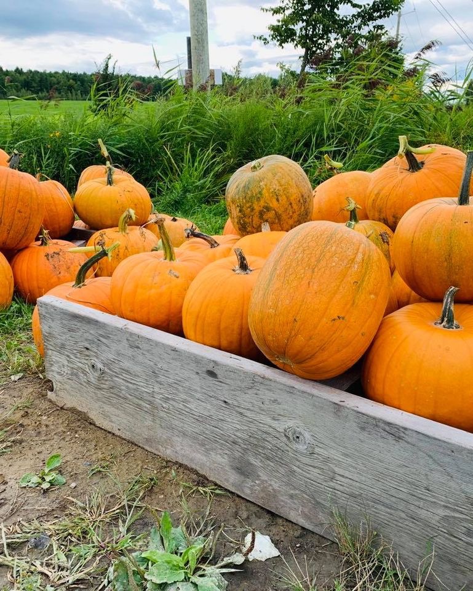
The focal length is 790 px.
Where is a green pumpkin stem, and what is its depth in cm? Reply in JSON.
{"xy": [448, 311], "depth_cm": 151.2}
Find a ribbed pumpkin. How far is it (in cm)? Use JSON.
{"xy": [320, 300], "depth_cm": 146.3}
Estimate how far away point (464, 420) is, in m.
1.478
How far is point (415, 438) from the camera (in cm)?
141.0
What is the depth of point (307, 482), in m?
1.597
